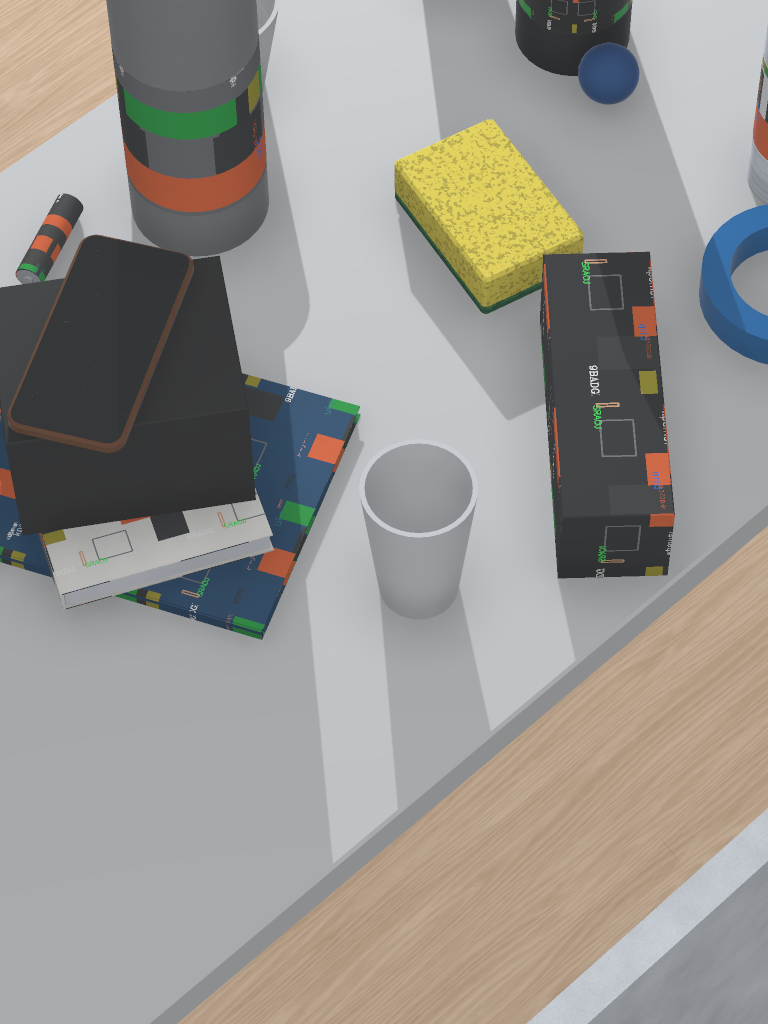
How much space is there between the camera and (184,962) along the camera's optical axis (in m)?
1.681

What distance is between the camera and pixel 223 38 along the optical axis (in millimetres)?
1799

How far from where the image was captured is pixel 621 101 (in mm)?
2008

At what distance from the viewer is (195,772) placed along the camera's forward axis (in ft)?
5.729

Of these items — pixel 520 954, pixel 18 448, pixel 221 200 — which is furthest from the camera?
pixel 520 954

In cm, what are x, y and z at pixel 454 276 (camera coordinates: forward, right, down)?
(194.0, 4.4, -14.7)

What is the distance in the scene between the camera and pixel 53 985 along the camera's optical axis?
1.674 m

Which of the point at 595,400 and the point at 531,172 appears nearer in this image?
the point at 595,400

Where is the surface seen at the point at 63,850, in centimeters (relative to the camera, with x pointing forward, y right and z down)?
(171.9, -17.8, 18.8)

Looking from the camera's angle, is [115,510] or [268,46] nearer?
[115,510]

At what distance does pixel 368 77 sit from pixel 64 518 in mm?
413

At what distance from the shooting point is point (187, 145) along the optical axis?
186.4 centimetres

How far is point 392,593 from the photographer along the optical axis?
1783 millimetres

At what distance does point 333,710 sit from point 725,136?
1.623 ft

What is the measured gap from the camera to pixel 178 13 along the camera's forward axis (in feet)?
5.805

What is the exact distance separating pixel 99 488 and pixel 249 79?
268mm

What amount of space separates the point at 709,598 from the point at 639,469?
826mm
